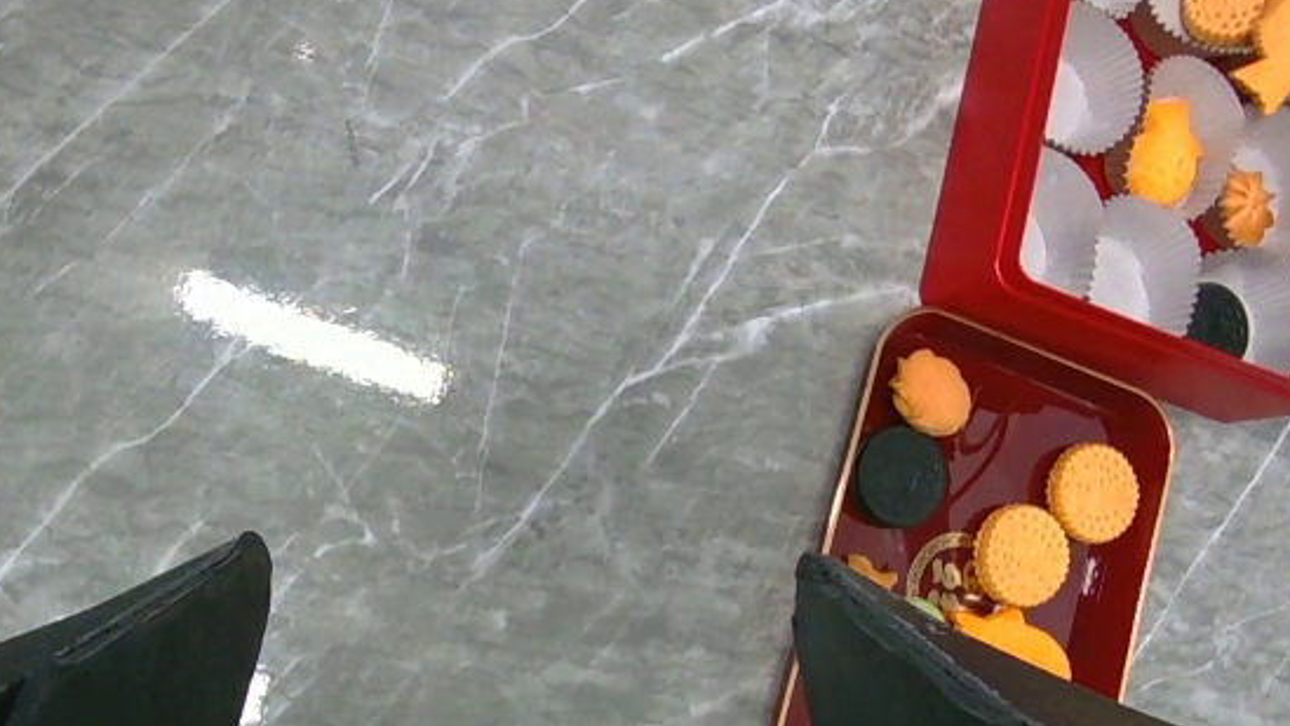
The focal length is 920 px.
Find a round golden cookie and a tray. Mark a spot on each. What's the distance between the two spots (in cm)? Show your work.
Round golden cookie: pixel (1020, 541), depth ≈ 42.6 cm
Tray: pixel (1042, 405), depth ≈ 44.7 cm
Offset in the image plane ≈ 6.8 cm
Depth offset = 44.7 − 42.6 = 2.1 cm
Distance = √(offset in the image plane² + depth offset²) = √(6.8² + 2.1²) = 7.1 cm
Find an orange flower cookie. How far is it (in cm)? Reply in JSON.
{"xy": [931, 395], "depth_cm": 41.1}
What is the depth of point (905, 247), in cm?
43.9
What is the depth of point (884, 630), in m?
0.11
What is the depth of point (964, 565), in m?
0.43
